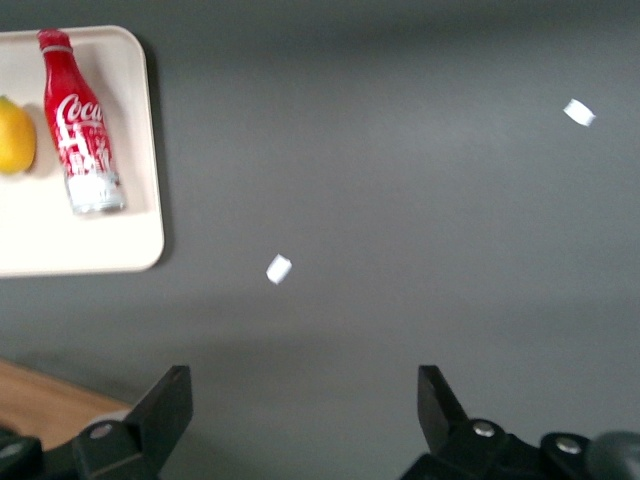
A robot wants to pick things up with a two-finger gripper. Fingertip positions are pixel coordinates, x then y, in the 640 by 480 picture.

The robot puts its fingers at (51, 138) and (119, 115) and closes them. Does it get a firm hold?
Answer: Yes

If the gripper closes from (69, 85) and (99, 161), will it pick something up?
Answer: No

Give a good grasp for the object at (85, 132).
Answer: [[50, 138], [119, 108]]

